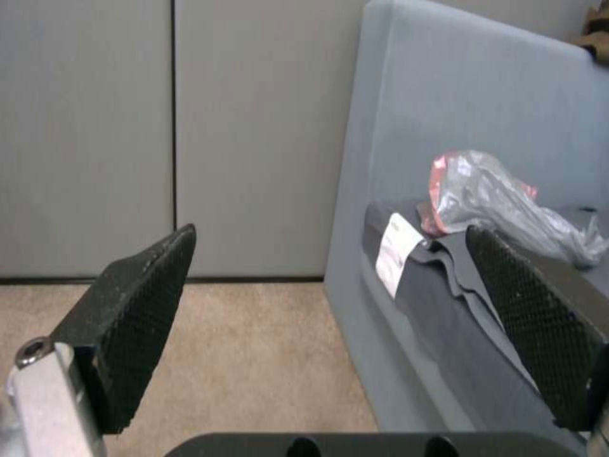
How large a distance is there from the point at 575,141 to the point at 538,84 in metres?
0.17

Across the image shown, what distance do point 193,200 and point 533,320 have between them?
73.9 cm

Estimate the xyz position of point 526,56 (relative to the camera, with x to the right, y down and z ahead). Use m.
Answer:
(0.481, -0.277, 0.657)

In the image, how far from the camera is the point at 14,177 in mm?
638

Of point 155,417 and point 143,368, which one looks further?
point 155,417

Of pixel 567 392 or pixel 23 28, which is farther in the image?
pixel 23 28

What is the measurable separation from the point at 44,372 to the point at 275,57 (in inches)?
27.01

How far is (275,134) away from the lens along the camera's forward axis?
73.7 cm

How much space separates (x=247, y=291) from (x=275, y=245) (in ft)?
0.38

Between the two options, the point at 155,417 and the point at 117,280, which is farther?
the point at 155,417

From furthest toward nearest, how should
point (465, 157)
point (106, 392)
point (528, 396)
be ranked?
point (465, 157), point (528, 396), point (106, 392)

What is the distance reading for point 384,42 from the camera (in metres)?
0.60

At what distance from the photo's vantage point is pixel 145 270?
3.54 inches

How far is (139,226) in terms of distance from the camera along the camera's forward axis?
73.5 cm

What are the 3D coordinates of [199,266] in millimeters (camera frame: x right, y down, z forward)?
(-272, 76, 811)

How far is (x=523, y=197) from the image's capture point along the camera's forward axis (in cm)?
49.3

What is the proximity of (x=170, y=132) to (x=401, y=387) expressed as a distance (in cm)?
59.7

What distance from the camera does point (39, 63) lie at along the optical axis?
582 millimetres

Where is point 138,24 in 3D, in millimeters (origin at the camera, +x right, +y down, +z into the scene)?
(-320, -297, 598)

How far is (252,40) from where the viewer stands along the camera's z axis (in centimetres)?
65.6

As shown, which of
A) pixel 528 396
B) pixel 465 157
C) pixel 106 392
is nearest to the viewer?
pixel 106 392

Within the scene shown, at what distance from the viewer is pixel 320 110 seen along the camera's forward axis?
743 millimetres
